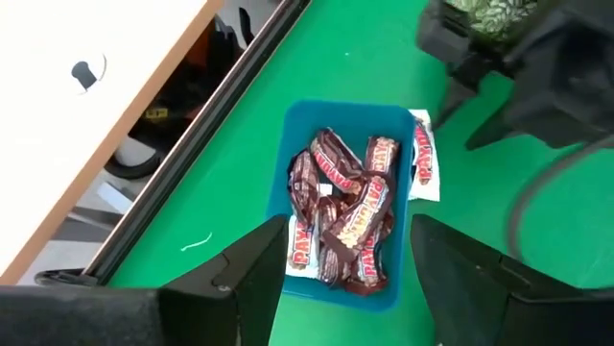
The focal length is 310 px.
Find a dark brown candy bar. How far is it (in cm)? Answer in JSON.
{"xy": [301, 169], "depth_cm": 32.2}
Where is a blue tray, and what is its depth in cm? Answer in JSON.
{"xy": [359, 121], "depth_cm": 32.3}
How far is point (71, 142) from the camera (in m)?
0.41
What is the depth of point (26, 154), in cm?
41.3
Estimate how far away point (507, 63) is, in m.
0.23
